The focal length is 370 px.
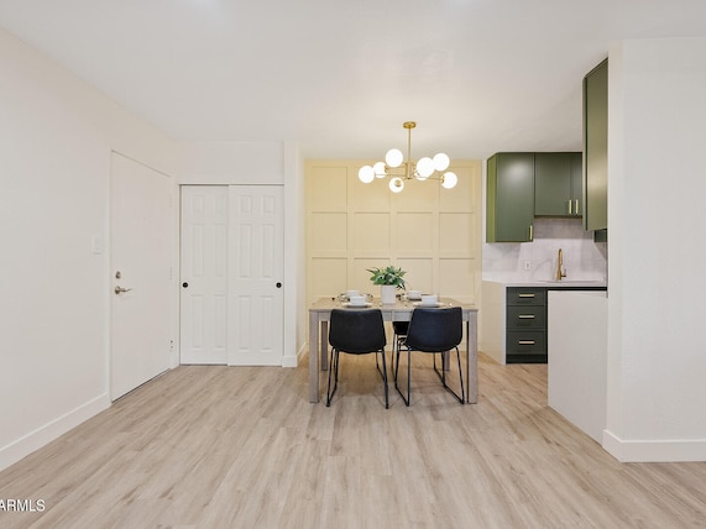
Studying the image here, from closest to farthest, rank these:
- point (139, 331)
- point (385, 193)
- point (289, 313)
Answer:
point (139, 331), point (289, 313), point (385, 193)

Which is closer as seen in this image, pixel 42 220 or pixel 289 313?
pixel 42 220

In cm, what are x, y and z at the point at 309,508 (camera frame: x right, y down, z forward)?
(-20, 115, 175)

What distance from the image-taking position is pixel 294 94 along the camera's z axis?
2909 millimetres

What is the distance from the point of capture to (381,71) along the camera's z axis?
2536 millimetres

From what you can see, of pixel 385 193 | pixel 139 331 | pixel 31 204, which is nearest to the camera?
pixel 31 204

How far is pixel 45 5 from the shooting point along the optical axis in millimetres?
1918

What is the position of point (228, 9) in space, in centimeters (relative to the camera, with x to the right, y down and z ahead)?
(-65, -133, 194)

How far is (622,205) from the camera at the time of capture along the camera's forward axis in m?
2.19

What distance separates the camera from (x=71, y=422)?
2.59m

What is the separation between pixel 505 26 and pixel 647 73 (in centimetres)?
91

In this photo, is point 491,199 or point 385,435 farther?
point 491,199

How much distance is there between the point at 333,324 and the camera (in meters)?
3.07

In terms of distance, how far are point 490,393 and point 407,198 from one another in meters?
2.59

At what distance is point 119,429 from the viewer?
8.48ft

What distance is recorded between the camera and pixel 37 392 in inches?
91.4

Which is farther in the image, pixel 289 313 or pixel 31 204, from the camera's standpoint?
pixel 289 313

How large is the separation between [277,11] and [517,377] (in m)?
3.75

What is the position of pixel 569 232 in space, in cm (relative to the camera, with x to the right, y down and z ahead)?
(283, -41, 485)

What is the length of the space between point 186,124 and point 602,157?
11.6 ft

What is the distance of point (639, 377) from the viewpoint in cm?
219

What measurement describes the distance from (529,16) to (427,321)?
6.92 feet

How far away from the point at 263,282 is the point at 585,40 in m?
3.46
